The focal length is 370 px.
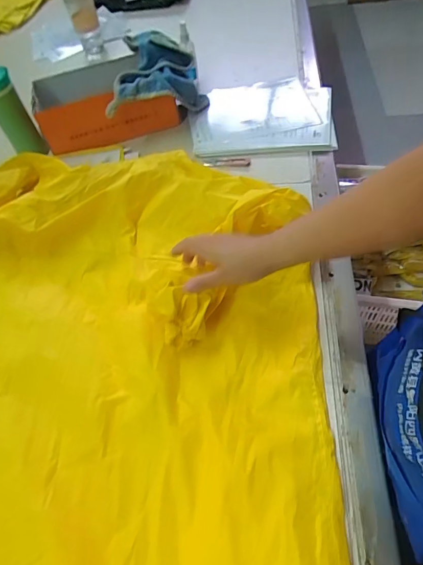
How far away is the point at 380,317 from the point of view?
1.23 metres

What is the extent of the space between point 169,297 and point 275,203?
0.22 metres

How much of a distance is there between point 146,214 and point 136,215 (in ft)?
0.06

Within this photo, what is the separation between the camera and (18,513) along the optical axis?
1.367 ft

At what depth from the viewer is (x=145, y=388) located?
1.606 ft

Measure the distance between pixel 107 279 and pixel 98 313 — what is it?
0.205 ft

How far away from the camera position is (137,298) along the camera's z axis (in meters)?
0.58

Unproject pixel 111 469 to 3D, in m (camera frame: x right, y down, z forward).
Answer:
(-0.123, 0.229, 0.446)

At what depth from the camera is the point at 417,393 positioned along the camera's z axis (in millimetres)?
366

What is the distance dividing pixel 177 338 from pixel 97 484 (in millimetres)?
206

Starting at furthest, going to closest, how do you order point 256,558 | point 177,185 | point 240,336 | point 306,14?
1. point 306,14
2. point 177,185
3. point 240,336
4. point 256,558

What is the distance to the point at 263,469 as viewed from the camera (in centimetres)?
42.4

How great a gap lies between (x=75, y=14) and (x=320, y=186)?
87.1 cm

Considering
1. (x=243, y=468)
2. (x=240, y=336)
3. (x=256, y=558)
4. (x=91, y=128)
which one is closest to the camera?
(x=256, y=558)

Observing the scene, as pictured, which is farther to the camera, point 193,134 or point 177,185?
point 193,134

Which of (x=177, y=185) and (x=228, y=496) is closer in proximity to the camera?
(x=228, y=496)

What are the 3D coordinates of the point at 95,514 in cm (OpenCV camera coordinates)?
(-13.5, 26.9, 42.0)

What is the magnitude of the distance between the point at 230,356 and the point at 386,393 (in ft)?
0.66

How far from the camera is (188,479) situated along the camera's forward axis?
1.400ft

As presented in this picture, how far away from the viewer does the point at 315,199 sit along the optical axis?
716 millimetres

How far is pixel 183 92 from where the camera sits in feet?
2.66

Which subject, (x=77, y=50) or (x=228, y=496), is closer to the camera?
(x=228, y=496)

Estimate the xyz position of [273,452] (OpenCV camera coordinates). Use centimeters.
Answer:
(7.4, 20.3, 43.4)
